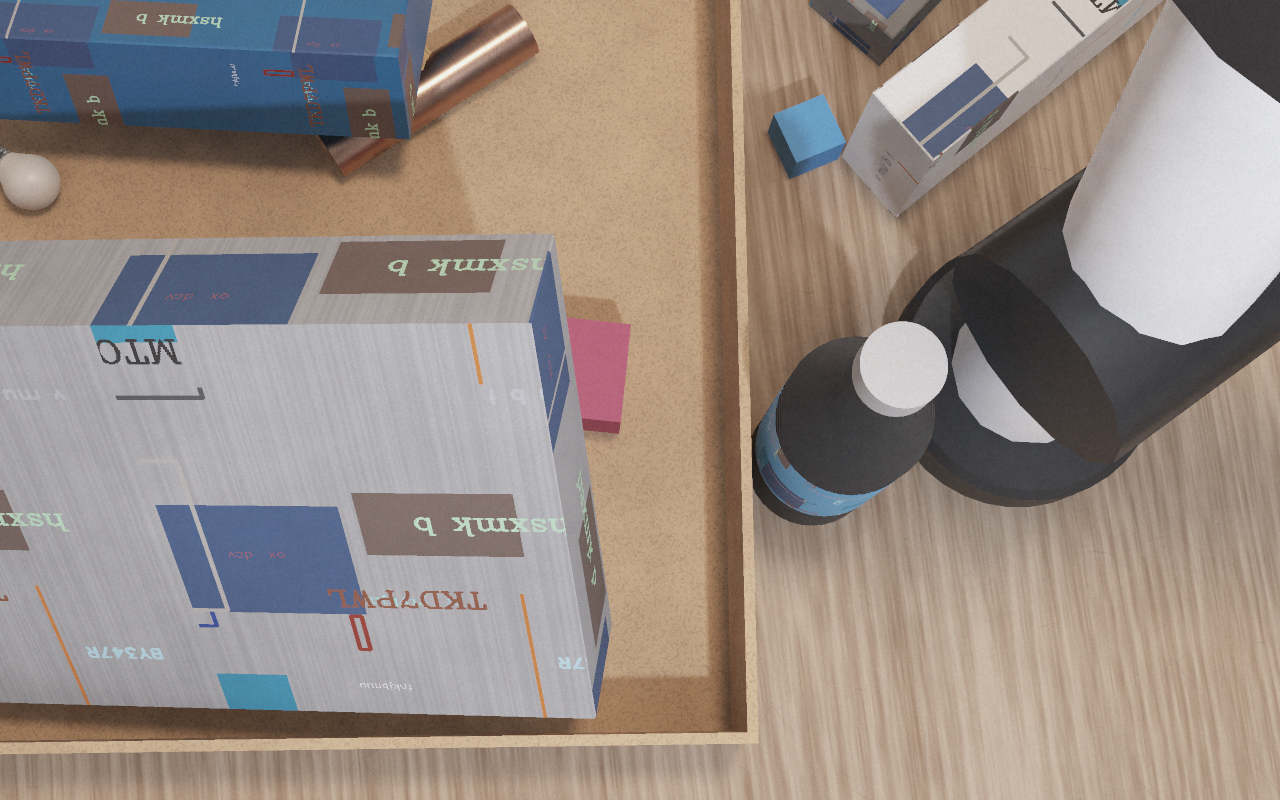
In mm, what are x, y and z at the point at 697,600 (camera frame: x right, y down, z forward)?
(26, 92, 801)

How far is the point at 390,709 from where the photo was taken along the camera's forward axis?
28.11 inches

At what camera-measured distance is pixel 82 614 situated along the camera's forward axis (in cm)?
69.8

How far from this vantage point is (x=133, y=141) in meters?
0.828

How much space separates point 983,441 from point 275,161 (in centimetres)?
35.5

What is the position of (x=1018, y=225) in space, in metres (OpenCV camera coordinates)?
(0.134, -0.062, 0.620)

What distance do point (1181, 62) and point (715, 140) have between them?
40.1 centimetres

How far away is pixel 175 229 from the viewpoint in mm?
821

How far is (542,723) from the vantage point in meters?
0.788

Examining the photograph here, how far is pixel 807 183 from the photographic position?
0.841m

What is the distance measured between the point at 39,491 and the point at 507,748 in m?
0.245

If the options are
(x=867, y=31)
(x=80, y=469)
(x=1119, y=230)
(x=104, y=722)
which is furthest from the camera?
(x=867, y=31)

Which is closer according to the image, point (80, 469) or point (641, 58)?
point (80, 469)

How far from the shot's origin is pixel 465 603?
66.8 cm

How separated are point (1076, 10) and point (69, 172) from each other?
46.8 centimetres

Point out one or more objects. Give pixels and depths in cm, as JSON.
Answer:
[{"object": "bottle", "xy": [848, 423], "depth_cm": 63.9}]

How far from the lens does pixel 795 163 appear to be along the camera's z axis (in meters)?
0.818
